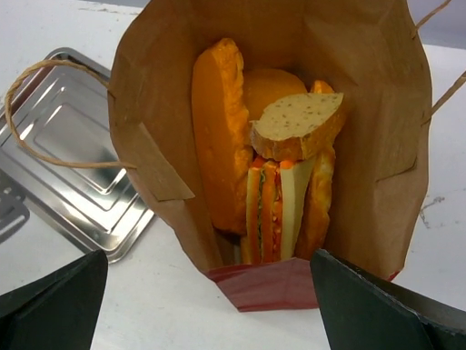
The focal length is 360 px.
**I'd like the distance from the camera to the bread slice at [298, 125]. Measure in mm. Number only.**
343

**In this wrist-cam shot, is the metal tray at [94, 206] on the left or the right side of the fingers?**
left

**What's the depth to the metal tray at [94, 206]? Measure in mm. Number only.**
546

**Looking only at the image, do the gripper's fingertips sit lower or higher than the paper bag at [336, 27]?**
lower

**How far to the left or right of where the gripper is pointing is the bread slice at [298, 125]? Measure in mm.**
right 84

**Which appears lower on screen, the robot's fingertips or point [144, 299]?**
point [144, 299]

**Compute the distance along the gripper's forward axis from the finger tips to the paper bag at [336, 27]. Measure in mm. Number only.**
274

